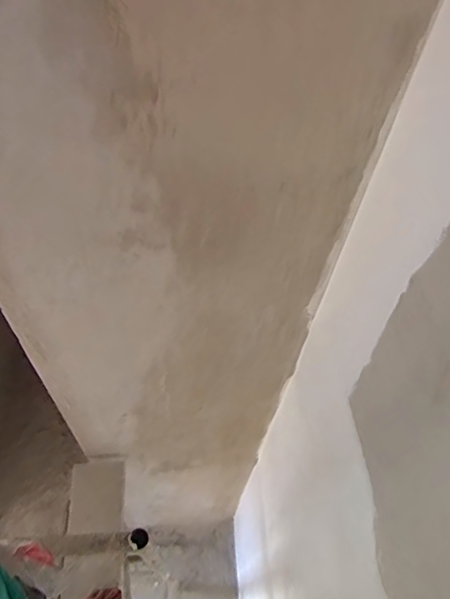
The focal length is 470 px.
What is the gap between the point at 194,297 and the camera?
814mm

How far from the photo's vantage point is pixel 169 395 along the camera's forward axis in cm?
118.3

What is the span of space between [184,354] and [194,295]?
0.688 feet

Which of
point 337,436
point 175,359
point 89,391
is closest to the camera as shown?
point 337,436

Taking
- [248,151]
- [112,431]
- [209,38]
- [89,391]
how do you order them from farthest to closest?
[112,431]
[89,391]
[248,151]
[209,38]

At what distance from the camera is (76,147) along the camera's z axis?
0.55m

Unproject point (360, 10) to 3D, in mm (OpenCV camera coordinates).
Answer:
(124, -266, 435)

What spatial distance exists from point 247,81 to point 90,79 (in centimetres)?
16.1

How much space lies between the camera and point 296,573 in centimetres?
114.1

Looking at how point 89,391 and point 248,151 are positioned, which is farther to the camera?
point 89,391

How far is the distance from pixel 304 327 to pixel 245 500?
166.4 centimetres

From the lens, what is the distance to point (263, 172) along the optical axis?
59.4 centimetres

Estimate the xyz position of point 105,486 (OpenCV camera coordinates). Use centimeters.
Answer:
(-36.9, 57.9, 145.8)

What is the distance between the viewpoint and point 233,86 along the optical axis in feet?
1.62

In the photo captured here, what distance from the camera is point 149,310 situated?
844 millimetres

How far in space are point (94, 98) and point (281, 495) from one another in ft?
3.68

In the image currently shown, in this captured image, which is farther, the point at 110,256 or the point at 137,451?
the point at 137,451

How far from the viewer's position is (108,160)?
56.5 centimetres

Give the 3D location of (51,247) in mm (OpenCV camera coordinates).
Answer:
(-251, -75, 684)

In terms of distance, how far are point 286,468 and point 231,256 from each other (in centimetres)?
71.6

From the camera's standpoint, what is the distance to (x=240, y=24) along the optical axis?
1.461 feet

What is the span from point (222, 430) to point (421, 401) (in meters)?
1.02

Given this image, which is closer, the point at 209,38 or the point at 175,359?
the point at 209,38
